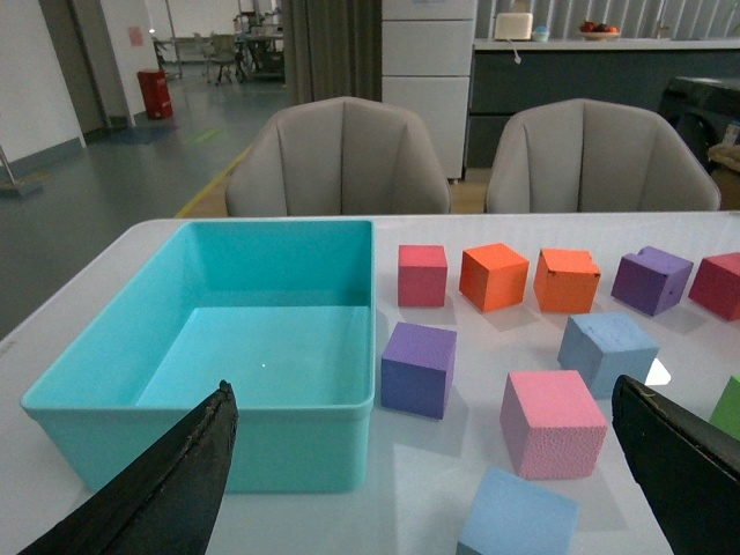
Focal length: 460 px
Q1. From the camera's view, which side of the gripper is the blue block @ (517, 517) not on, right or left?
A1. left

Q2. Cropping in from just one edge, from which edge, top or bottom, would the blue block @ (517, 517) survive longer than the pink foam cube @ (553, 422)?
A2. top

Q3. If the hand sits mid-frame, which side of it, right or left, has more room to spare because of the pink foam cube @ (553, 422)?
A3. left

